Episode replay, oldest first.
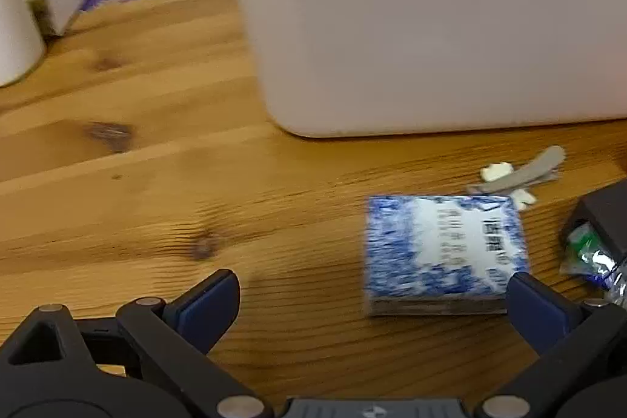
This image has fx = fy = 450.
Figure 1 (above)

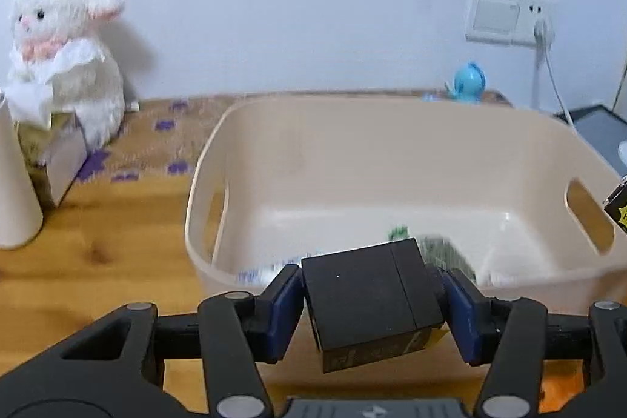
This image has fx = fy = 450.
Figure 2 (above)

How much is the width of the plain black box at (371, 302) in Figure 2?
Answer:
Around 4.1 centimetres, I'd say.
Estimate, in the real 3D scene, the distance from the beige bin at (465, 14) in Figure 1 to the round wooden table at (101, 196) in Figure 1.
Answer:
It's about 20.5 centimetres.
